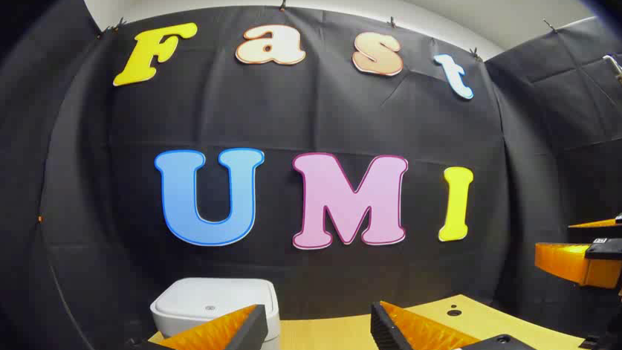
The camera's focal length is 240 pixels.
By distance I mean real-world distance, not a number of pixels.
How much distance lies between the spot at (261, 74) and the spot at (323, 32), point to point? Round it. roughly 33 centimetres
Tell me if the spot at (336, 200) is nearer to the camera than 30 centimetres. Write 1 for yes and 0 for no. 0
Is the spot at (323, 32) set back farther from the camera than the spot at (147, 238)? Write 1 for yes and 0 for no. 1
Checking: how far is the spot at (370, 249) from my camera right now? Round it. roughly 70 centimetres
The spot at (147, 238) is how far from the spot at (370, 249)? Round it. roughly 72 centimetres
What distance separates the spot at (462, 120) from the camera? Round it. roughly 77 centimetres
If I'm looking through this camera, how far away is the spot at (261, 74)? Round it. roughly 71 centimetres
